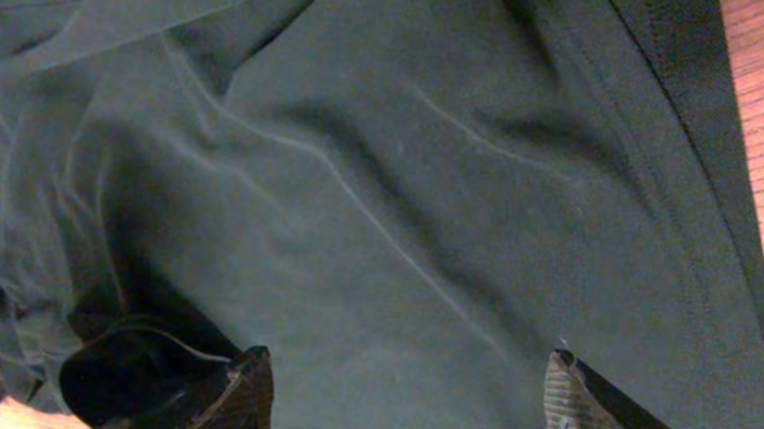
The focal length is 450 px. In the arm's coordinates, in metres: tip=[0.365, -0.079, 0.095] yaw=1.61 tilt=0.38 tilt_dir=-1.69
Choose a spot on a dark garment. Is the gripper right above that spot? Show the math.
Dark garment: pixel (401, 168)
Where the gripper would land: (506, 219)
Error right in the image ~ -0.048 m
Error up in the image ~ 0.017 m
Image right, in the arm's axes = (cos(yaw), sin(yaw)) = (cos(1.61), sin(1.61)) = (-0.039, 0.999)
Image up, in the arm's axes = (-sin(yaw), cos(yaw)) = (-0.999, -0.039)
Move = error right * image right + error up * image up = -0.048 * (-0.039, 0.999) + 0.017 * (-0.999, -0.039) = (-0.015, -0.049) m
Goal = tip + move = (0.365, -0.079) + (-0.015, -0.049) = (0.350, -0.128) m
Distance to move = sqrt((-0.015)**2 + (-0.049)**2) = 0.051 m
Lined up (within 0.02 m)? 0.051 >= 0.02, so no
